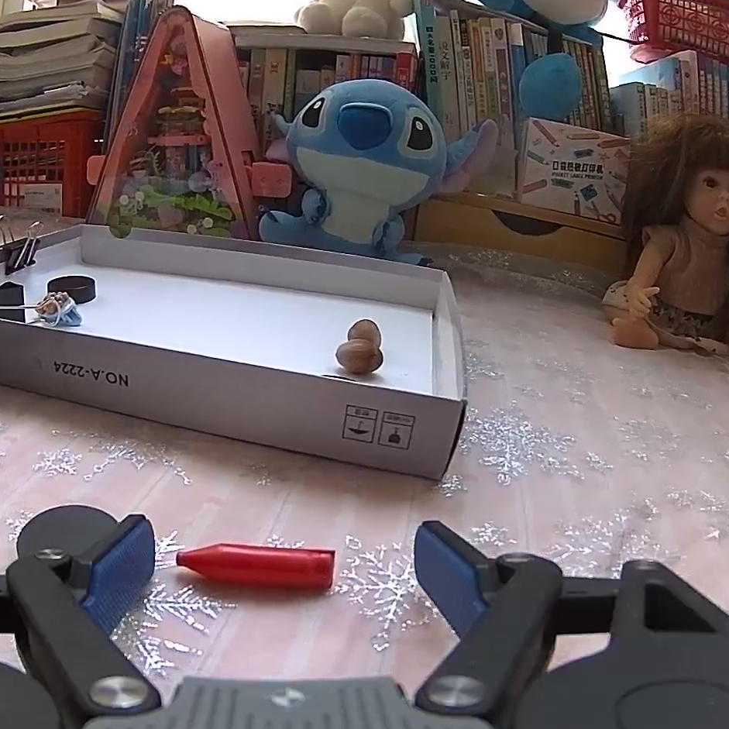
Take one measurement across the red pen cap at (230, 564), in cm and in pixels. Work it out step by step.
Real size ≈ 4.6 cm
Edge pixels: (175, 561), (333, 570)
Apparent size = √((333 − 175)² + (570 − 561)²) = 158 px
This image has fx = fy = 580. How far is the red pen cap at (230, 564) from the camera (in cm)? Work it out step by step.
Distance = focal length × real size / apparent size = 580 × 4.6 / 158 = 16.9 cm
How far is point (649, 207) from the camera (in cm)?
44.8
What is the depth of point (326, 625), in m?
0.150
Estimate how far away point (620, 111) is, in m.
0.530
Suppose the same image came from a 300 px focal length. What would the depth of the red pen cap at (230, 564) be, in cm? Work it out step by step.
Distance = focal length × real size / apparent size = 300 × 4.6 / 158 = 8.7 cm
